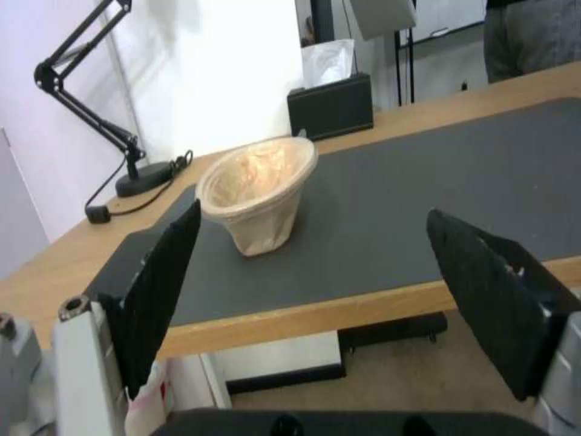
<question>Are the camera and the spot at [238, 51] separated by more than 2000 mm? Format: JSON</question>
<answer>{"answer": false}</answer>
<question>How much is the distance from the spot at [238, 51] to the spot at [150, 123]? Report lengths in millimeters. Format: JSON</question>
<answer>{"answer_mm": 315}</answer>
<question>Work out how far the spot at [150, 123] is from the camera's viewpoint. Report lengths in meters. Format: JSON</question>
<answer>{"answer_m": 0.883}</answer>
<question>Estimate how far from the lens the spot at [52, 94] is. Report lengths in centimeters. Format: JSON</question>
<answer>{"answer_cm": 68.0}</answer>
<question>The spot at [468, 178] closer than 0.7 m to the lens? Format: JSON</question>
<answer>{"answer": true}</answer>
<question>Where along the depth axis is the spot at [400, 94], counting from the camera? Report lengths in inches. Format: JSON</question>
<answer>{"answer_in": 102.2}</answer>
